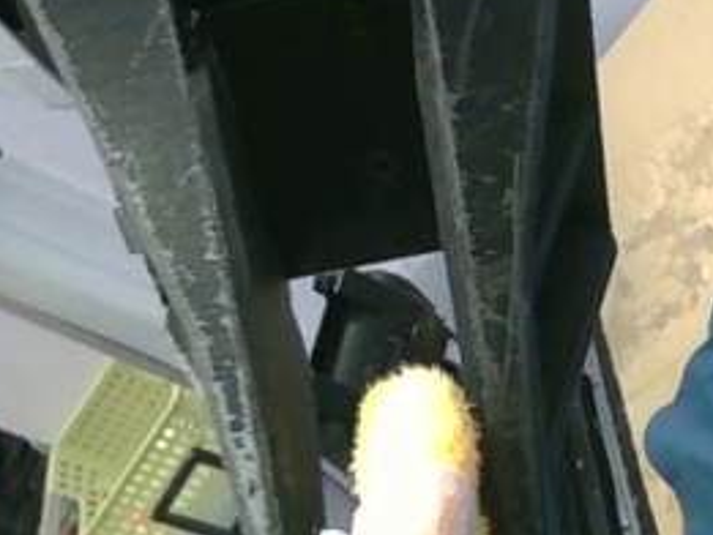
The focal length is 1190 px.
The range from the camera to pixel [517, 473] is 5.3 inches.
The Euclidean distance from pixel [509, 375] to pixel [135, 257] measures 15.8 inches.
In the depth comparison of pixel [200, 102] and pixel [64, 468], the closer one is pixel [200, 102].
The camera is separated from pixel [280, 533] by 5.4 inches.
